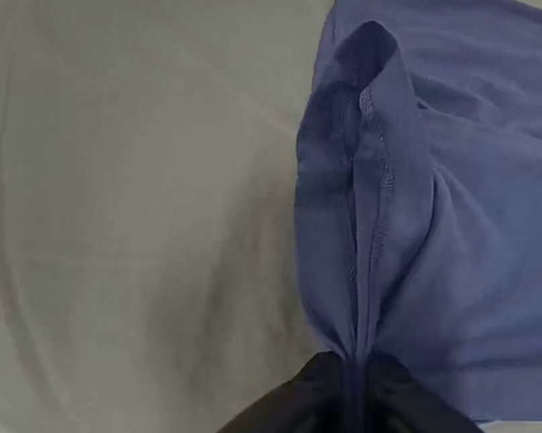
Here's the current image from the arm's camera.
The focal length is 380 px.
Give me the depth of the surface at (98, 393). Give it in centimeters. Digits only.

14.8

Tell me how far into the scene the surface at (222, 31) sits, measured from the camera. Give it in centimeters. Digits only.

23.0

Need depth of the surface at (112, 422) from the camera. Give it in centimeters. Digits only.

14.2

